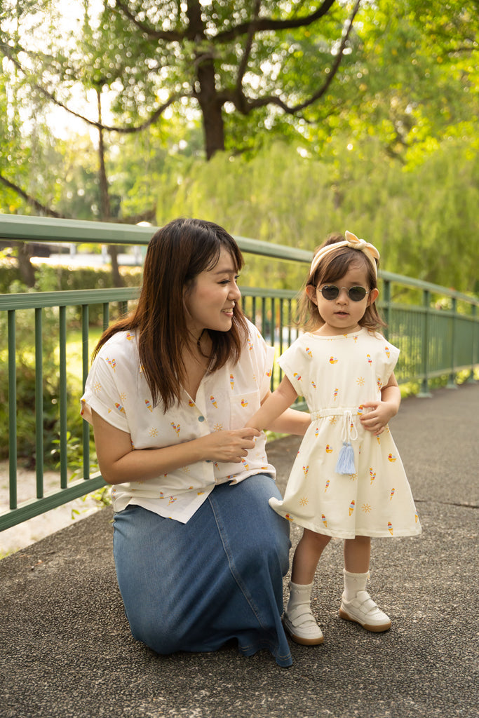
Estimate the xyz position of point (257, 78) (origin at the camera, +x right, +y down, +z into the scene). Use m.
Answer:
(0.35, -5.59, 13.62)

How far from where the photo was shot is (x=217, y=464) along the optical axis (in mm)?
2080

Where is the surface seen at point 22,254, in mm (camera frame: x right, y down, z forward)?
(-2342, -1133, 7383)

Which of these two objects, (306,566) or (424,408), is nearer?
(306,566)

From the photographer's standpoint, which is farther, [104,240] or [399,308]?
[399,308]

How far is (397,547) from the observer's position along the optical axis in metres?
2.68

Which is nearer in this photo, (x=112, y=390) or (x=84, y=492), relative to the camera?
(x=112, y=390)

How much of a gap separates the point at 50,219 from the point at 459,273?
34.8 feet

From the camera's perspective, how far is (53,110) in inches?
303

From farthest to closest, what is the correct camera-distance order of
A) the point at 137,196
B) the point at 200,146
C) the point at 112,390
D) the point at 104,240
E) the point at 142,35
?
the point at 200,146, the point at 137,196, the point at 142,35, the point at 104,240, the point at 112,390

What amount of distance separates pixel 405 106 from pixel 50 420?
14.4m

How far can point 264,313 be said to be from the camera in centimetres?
425

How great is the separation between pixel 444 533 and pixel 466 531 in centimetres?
10

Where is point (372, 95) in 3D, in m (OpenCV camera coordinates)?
(2.69, -5.36, 13.86)

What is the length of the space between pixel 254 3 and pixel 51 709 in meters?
11.3

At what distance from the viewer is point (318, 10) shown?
10.8 meters

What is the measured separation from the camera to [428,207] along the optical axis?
11500mm

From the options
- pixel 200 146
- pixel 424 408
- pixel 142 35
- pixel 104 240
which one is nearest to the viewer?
pixel 104 240

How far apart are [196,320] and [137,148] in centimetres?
907

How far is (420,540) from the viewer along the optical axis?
2.76 meters

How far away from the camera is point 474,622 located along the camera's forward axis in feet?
6.72

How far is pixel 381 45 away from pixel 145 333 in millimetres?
13192

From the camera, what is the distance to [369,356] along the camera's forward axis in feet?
6.68
